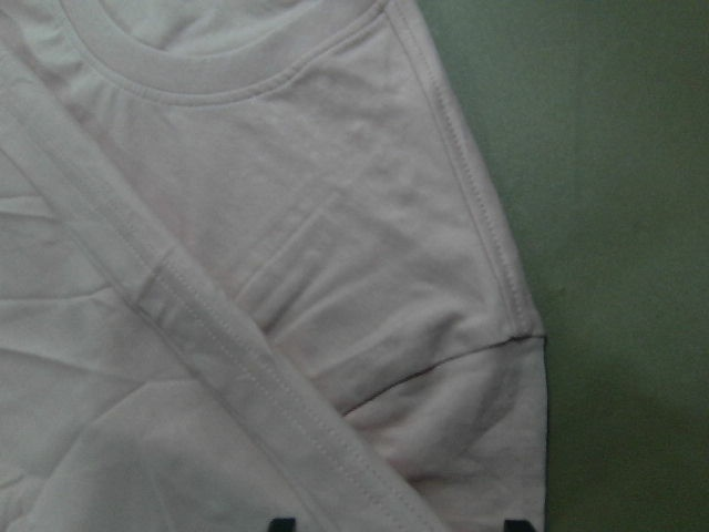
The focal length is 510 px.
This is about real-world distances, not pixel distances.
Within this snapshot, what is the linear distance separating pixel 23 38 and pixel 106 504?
20.0 cm

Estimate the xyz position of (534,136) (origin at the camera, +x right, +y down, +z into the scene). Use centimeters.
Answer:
(6.2, -4.4, 17.7)

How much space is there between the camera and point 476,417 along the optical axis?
0.530ft

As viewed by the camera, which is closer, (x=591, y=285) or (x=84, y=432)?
(x=591, y=285)

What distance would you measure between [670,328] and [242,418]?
0.465ft

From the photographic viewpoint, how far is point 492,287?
16.6 cm

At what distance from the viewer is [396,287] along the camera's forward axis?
0.571 ft

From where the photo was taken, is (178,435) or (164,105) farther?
(164,105)

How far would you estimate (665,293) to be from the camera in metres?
0.16

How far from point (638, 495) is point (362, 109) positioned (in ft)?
0.51

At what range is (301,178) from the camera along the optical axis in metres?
0.19

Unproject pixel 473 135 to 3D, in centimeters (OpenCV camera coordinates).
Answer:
(4.2, -4.5, 18.1)

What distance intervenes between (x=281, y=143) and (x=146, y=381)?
101 millimetres

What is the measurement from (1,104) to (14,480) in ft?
0.51

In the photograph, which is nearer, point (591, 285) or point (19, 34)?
point (591, 285)

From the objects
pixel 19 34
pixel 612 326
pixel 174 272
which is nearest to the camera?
pixel 612 326

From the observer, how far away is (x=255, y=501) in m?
0.17

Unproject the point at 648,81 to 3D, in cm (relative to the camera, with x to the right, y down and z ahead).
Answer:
(9.9, -6.2, 17.2)

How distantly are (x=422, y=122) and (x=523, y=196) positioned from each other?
44mm

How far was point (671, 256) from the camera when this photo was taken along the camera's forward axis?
16.2 centimetres

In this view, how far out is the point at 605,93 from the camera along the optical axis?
0.17m

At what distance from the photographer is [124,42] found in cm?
21.4

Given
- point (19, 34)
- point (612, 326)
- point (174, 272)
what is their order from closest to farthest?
point (612, 326)
point (174, 272)
point (19, 34)
